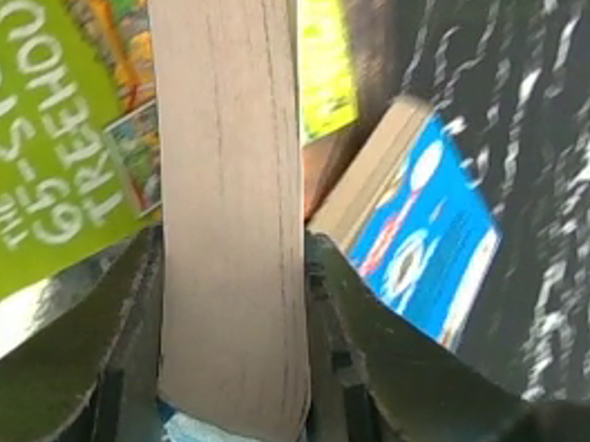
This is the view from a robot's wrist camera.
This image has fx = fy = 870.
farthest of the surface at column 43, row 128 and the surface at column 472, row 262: the surface at column 472, row 262
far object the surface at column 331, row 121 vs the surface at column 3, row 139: the surface at column 331, row 121
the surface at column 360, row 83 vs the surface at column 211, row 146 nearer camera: the surface at column 211, row 146
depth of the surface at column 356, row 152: 17.4 inches
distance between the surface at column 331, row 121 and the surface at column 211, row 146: 10.9 inches
